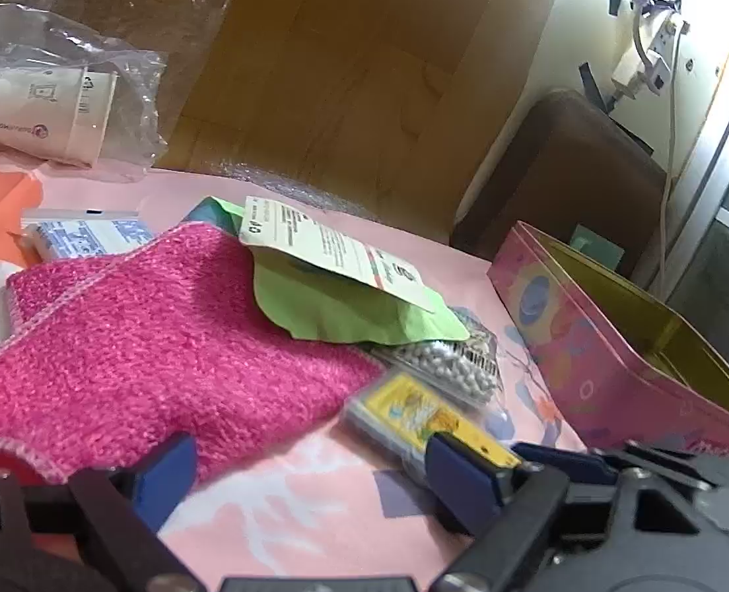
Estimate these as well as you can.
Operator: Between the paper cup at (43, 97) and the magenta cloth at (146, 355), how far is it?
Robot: Close to 27.4 centimetres.
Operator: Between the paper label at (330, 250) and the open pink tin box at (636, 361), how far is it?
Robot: Close to 20.2 centimetres.
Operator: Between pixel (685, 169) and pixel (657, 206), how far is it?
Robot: Close to 10.5 centimetres.
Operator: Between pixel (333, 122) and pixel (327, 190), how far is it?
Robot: Close to 7.8 centimetres.
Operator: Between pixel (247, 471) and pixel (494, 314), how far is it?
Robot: Close to 31.9 centimetres.
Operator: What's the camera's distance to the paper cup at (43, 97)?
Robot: Looks like 29.7 centimetres.
